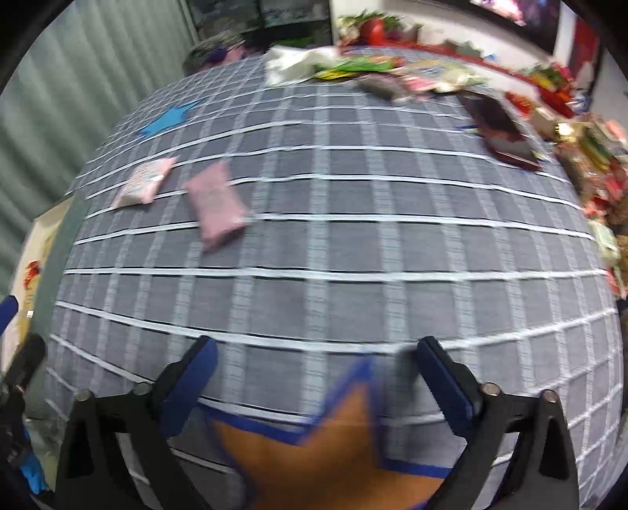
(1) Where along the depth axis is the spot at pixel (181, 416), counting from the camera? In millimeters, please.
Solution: About 66 mm from the camera.
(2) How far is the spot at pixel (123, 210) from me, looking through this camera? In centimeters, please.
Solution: 18.4 cm or so.
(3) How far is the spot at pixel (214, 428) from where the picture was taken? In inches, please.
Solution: The depth is 3.9 in.
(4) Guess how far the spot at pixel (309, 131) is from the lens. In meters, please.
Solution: Roughly 0.195 m.
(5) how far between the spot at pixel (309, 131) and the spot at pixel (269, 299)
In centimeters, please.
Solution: approx 15.7 cm
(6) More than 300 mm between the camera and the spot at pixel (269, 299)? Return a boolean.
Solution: false
